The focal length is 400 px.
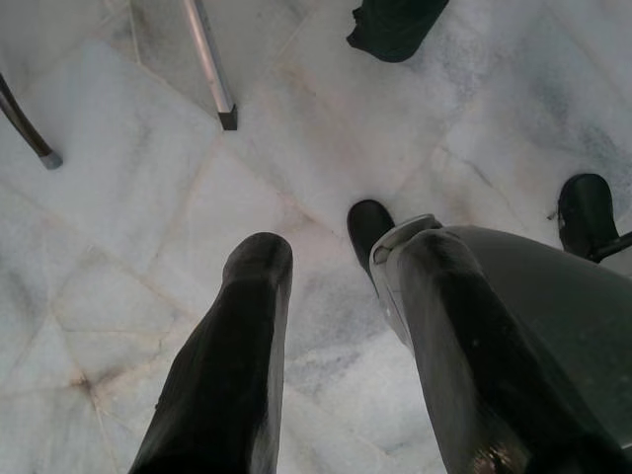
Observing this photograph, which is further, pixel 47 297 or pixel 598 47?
pixel 47 297

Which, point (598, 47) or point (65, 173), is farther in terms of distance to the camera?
point (65, 173)

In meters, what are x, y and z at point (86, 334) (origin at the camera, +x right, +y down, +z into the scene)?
(-0.382, 0.157, 0.652)

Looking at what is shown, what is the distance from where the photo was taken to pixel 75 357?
25.95 inches

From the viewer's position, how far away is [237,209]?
2.001 ft

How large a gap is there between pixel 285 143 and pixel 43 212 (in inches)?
16.04

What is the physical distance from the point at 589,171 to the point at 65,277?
82.1 centimetres

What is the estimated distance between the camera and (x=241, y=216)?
2.003ft

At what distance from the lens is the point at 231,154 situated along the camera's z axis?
23.63 inches

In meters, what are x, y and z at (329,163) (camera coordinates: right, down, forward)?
(0.018, -0.112, 0.593)

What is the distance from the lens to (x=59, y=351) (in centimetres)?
66.0

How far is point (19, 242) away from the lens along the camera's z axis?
64.4cm

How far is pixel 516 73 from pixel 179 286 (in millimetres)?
595

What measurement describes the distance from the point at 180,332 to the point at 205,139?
30.7 centimetres

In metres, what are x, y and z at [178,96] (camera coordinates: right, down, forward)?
(-0.209, -0.215, 0.595)

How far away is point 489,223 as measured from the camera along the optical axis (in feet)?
1.932

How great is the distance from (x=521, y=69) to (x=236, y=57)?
1.347 ft

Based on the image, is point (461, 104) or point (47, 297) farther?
point (47, 297)

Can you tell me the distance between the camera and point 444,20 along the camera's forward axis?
559 mm

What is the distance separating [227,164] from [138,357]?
0.349 m

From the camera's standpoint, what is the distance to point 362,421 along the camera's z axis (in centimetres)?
63.2
